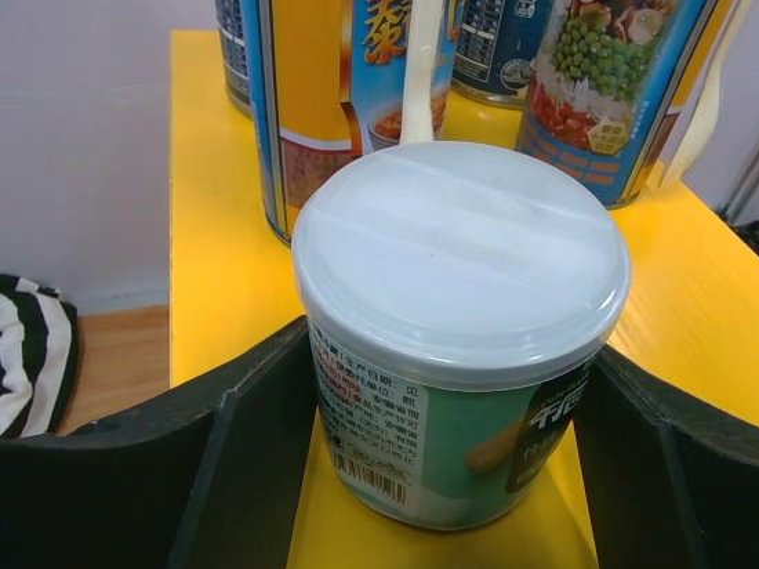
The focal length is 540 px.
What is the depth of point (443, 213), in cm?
10.3
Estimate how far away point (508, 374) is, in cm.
8.3
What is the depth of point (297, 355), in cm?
11.3
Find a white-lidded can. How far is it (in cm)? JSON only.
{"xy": [461, 271], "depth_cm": 9.2}
